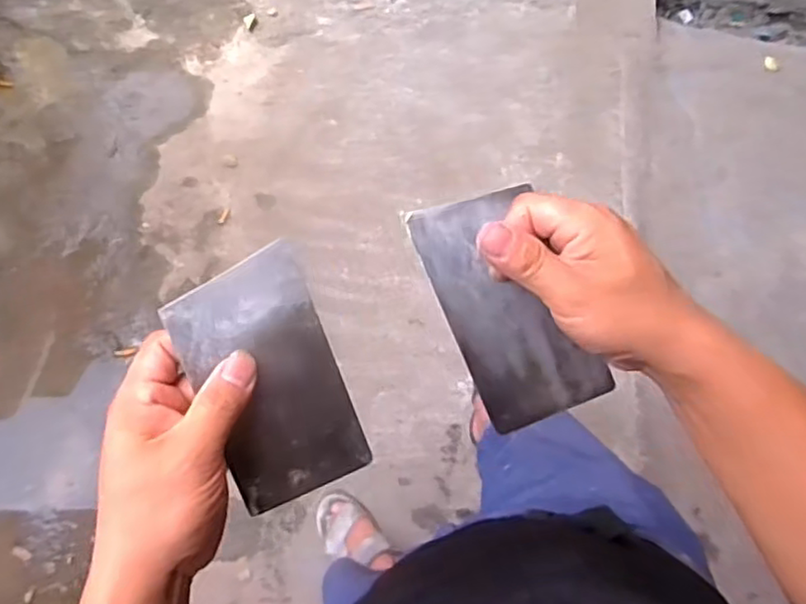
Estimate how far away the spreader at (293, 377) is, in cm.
35.5
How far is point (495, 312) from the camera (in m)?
0.376
